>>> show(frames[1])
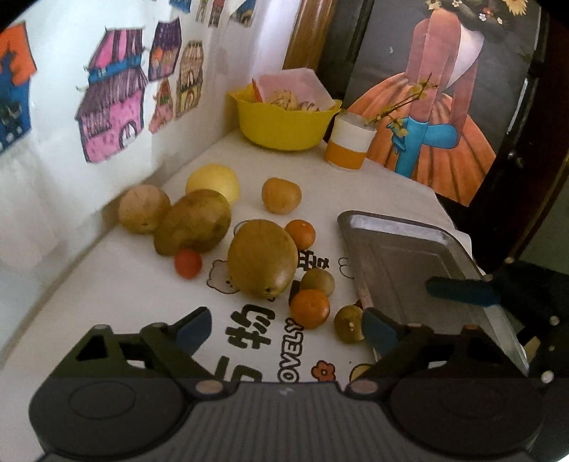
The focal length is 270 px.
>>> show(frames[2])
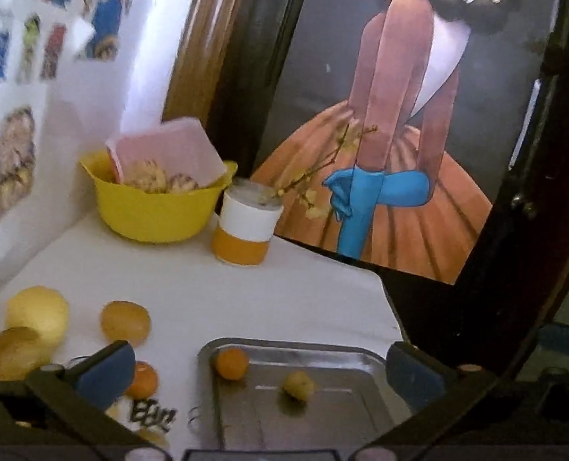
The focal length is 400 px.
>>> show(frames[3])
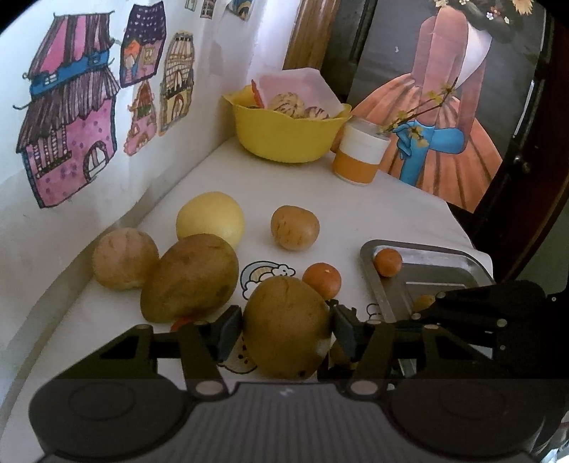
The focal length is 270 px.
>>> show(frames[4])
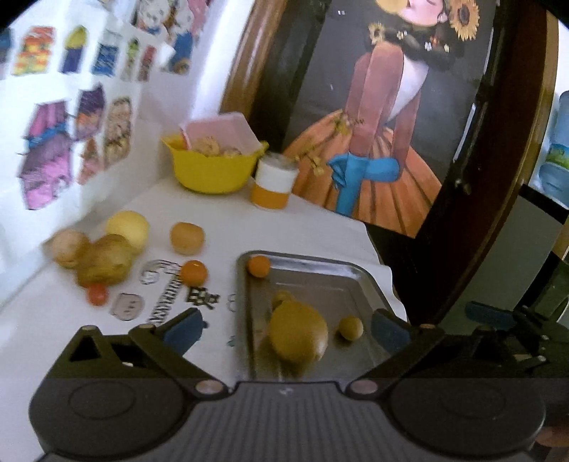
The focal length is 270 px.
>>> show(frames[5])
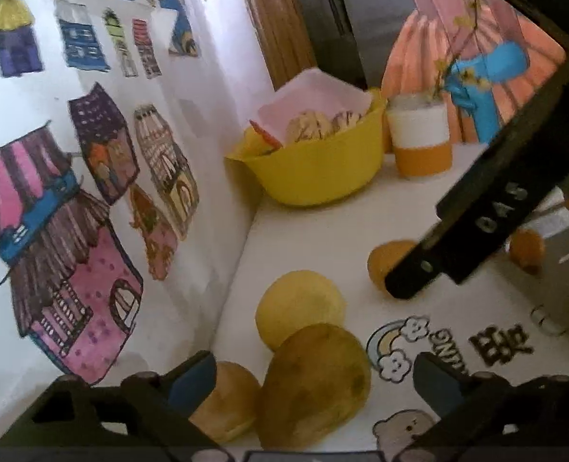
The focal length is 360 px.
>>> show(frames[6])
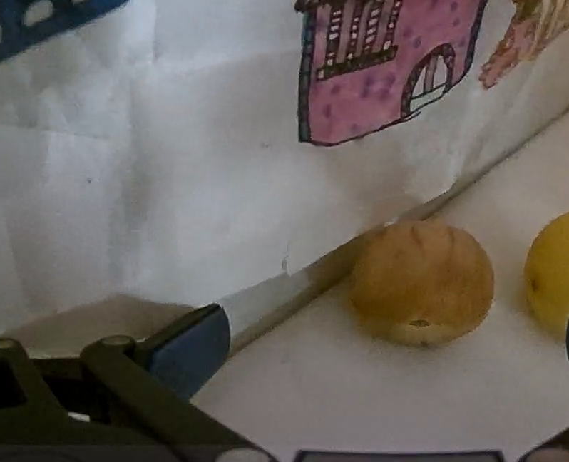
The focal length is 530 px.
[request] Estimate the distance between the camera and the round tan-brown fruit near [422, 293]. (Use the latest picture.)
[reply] About 16.3 centimetres.
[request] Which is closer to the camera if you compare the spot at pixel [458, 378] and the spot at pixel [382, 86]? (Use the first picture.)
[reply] The spot at pixel [458, 378].
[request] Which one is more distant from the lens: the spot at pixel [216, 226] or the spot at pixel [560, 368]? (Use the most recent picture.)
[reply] The spot at pixel [560, 368].
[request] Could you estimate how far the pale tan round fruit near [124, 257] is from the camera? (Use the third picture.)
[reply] About 14.8 centimetres.
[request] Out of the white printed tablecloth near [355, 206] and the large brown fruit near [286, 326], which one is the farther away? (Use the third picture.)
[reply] The white printed tablecloth.
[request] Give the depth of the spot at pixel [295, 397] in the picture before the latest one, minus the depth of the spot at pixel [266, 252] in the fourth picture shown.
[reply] -23.1 centimetres.
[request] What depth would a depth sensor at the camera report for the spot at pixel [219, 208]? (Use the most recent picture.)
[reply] About 12.8 centimetres.
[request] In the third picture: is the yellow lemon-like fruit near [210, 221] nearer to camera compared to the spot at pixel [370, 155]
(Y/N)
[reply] Y.
